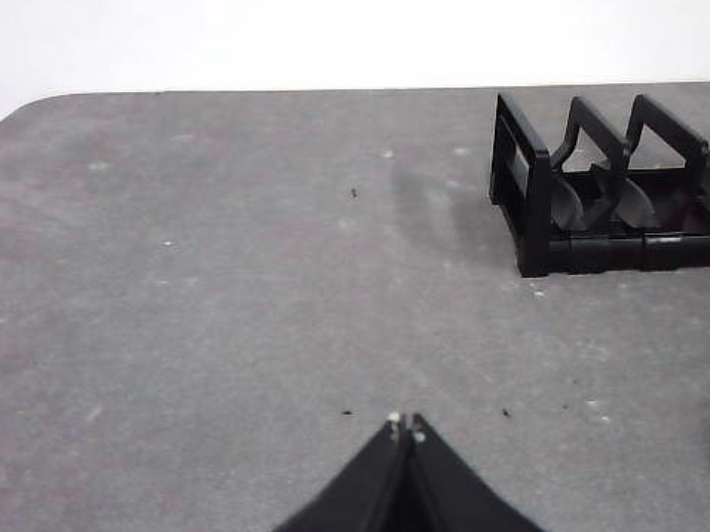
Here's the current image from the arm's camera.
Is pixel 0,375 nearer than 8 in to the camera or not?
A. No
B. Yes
A

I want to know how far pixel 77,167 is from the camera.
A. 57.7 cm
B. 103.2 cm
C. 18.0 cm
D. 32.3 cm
A

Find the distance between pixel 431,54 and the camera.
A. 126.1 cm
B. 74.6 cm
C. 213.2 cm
B

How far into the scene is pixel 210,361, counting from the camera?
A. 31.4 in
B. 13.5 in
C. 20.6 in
B

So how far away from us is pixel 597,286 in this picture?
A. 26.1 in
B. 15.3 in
B

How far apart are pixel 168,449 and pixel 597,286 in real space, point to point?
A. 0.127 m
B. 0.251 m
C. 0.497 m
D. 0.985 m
B

